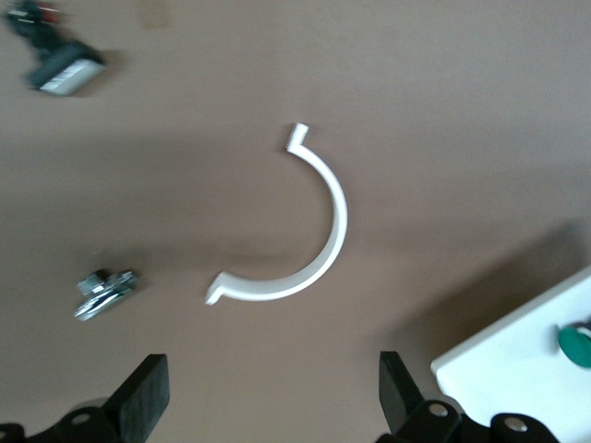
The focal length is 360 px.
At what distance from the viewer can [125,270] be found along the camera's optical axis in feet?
1.155

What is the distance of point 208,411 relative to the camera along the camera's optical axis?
42.4 cm

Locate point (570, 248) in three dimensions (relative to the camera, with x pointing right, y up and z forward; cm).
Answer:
(30.9, -2.6, 40.3)

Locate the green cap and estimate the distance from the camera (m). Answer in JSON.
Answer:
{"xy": [577, 342], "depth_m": 0.346}

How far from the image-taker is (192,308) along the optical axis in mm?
375

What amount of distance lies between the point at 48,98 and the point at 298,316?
0.309 metres

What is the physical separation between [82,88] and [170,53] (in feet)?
0.259

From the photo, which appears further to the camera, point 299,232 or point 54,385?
point 54,385

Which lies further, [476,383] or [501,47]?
[476,383]

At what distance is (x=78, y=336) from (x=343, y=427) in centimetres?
33.4

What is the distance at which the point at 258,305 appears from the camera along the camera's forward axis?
38.3 cm

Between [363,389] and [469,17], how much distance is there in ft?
1.354

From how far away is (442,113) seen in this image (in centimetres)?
33.7

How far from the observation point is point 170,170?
12.82 inches

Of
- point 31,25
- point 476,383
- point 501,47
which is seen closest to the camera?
point 31,25

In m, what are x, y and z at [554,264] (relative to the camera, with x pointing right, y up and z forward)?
(0.294, -0.045, 0.408)

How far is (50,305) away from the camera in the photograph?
35.6 cm

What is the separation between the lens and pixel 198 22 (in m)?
0.289
